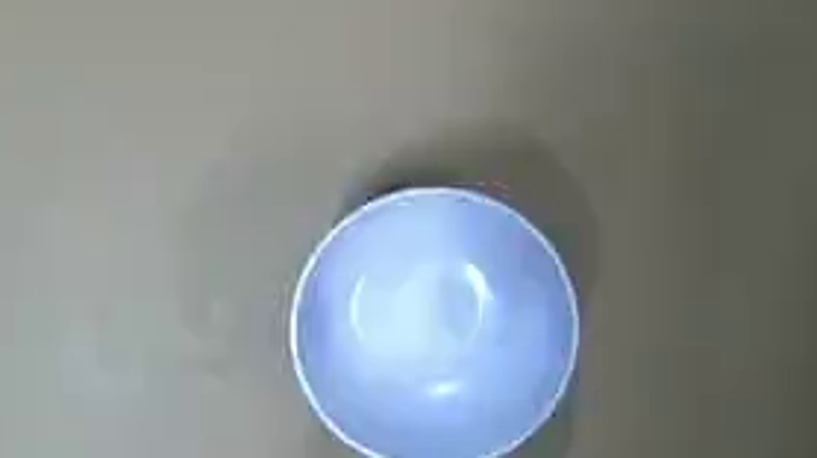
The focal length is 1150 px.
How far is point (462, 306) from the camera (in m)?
0.59
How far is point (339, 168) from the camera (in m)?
0.59
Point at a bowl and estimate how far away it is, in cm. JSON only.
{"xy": [433, 306], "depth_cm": 58.9}
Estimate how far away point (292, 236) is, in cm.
59.8
